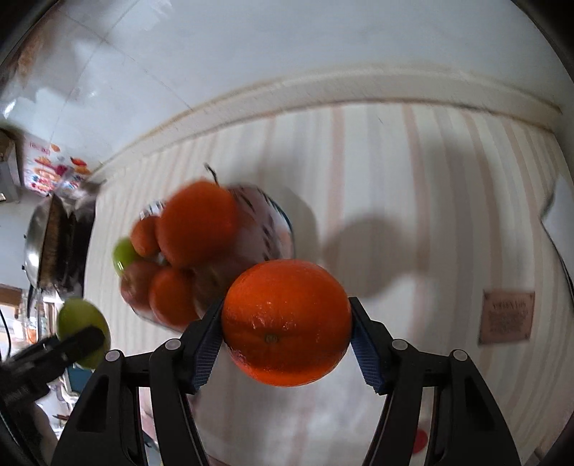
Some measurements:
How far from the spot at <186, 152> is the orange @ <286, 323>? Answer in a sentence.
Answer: I get 318 millimeters.
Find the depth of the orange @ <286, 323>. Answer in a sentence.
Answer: It's 75 millimeters away.
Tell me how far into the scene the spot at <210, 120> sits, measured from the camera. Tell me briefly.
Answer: Maybe 266 millimeters.
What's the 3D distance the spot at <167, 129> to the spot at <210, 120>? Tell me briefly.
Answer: Around 83 millimeters, point to point.
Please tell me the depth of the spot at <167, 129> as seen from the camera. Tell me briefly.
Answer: Looks like 281 millimeters.
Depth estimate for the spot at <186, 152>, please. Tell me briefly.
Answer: Roughly 297 millimeters.
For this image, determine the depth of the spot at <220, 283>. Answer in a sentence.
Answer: I'd estimate 144 millimeters.
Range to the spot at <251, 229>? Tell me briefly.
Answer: Somewhere near 177 millimeters.
